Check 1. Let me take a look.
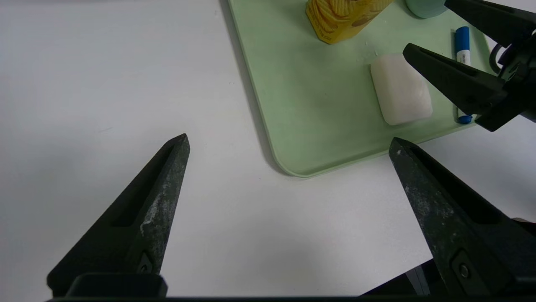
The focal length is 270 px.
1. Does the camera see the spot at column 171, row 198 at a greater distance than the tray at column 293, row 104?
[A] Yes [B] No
[B]
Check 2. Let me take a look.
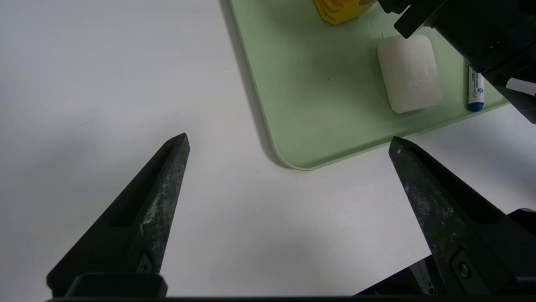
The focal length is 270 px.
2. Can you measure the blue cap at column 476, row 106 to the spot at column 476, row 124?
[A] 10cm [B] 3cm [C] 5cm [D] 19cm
[B]
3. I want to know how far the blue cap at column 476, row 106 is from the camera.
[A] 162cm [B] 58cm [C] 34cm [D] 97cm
[C]
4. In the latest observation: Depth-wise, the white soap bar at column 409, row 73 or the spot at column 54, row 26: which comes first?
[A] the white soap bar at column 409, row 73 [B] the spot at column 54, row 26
[B]
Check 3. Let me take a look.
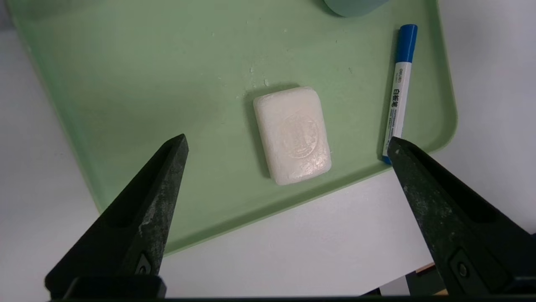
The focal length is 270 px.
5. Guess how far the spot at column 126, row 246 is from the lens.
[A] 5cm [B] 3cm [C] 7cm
[C]
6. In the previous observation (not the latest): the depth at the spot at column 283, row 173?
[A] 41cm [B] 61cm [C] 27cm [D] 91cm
[C]
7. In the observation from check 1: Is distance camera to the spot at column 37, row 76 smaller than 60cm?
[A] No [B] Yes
[B]
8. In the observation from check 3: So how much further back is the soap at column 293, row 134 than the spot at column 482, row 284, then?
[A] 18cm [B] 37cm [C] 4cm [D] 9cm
[A]
